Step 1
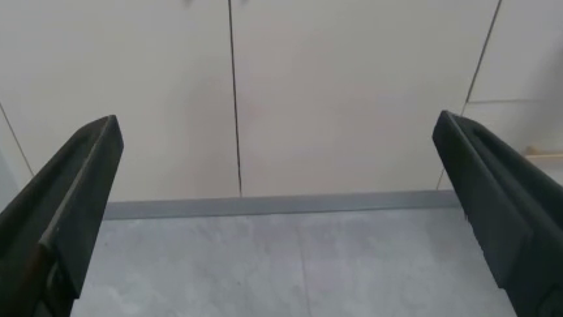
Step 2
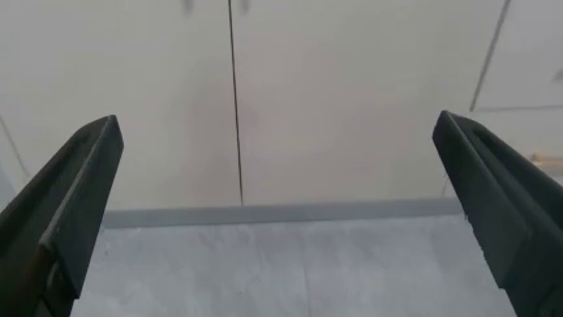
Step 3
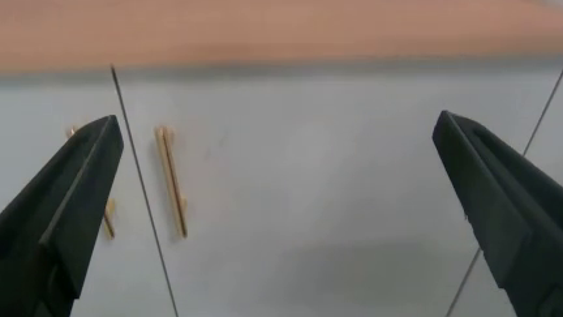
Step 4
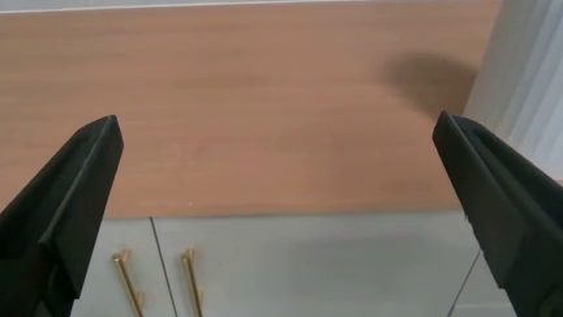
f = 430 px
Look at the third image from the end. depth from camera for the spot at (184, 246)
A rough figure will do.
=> 94 cm, roughly.
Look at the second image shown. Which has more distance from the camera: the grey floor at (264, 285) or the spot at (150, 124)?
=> The grey floor at (264, 285) sits farther back.
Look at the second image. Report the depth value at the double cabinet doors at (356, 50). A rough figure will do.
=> It's about 68 cm away.
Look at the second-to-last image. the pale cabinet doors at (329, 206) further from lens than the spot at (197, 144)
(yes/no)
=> yes
